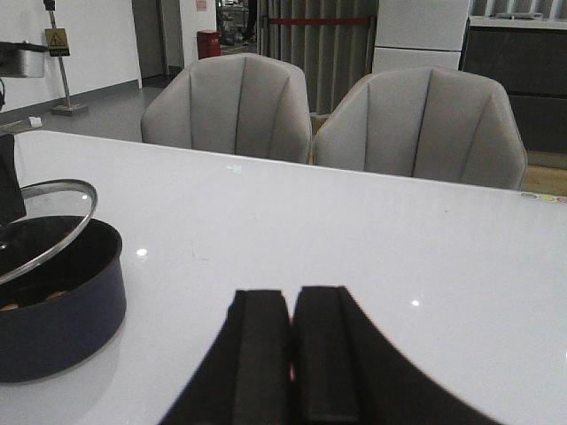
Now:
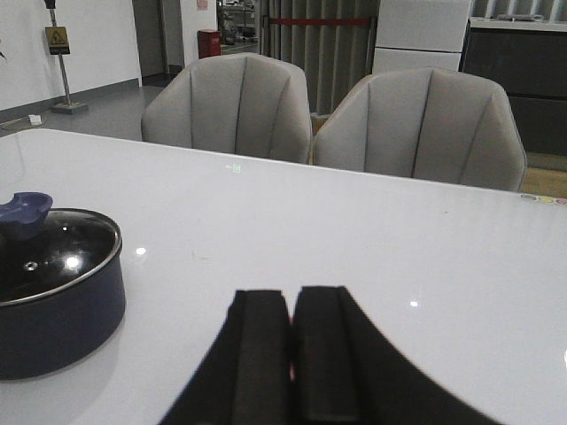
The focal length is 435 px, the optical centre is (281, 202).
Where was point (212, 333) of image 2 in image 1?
[212, 334]
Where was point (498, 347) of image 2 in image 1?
[499, 346]
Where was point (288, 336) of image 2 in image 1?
on the gripper
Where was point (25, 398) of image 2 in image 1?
[26, 401]
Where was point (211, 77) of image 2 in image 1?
[210, 78]
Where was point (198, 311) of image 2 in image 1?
[199, 312]
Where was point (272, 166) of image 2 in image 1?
[272, 166]
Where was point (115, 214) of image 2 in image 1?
[116, 216]
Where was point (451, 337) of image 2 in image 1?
[452, 337]
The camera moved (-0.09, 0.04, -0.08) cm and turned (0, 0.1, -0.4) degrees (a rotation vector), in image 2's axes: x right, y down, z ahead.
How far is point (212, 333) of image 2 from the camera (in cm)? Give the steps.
Same point in image 1: (212, 334)
Lens distortion: small
With the camera's turn undone = (212, 334) rotated by (0, -0.1, 0.4) degrees = (210, 334)
Shift in x = 210 - 212 = -2 px, too small to triangulate
Estimated depth ~ 44.9 cm
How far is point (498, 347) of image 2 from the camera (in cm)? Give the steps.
Same point in image 1: (499, 346)
Lens distortion: small
With the camera's turn undone = (499, 346) rotated by (0, -0.1, 0.4) degrees = (497, 347)
Shift in x = 497 - 498 = -1 px, too small to triangulate
Estimated depth ~ 44.2 cm
